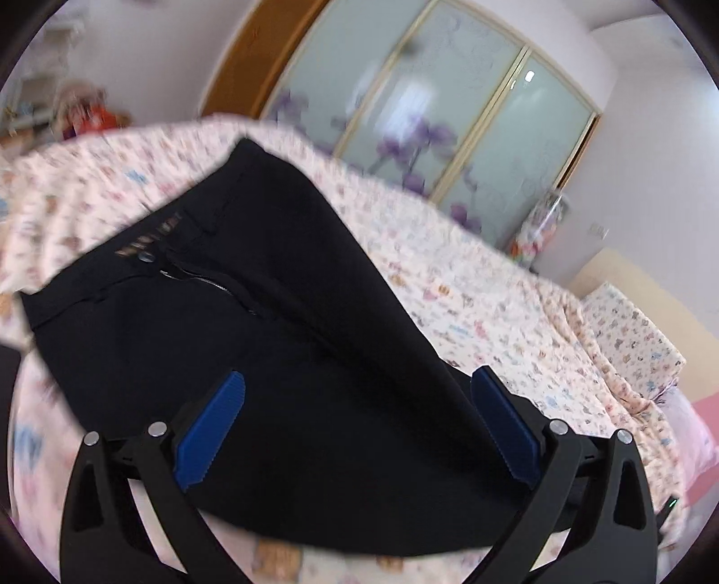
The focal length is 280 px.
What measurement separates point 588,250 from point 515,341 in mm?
1524

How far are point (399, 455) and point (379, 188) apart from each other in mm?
1069

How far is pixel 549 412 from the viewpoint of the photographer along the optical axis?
382mm

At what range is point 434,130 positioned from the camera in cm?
180.4

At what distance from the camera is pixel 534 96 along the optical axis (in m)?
1.49

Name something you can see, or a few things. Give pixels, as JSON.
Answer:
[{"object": "pillow", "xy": [628, 333]}]

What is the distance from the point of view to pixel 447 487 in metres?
0.18

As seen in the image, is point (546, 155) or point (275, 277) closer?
point (275, 277)

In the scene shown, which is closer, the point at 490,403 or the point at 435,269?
the point at 490,403

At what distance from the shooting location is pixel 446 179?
1.99 m

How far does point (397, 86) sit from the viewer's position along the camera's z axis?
1.65 m

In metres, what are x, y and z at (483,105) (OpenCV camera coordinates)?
(0.975, -1.466, 1.631)

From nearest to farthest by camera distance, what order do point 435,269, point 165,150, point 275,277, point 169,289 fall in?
point 169,289 → point 275,277 → point 165,150 → point 435,269

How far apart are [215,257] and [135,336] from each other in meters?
0.14

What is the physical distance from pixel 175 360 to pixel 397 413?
18.8 cm

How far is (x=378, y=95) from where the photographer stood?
1708 mm

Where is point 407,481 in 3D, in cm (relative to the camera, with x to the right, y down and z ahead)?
(3.8, 14.7, 17.6)

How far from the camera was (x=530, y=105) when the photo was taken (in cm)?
154.2
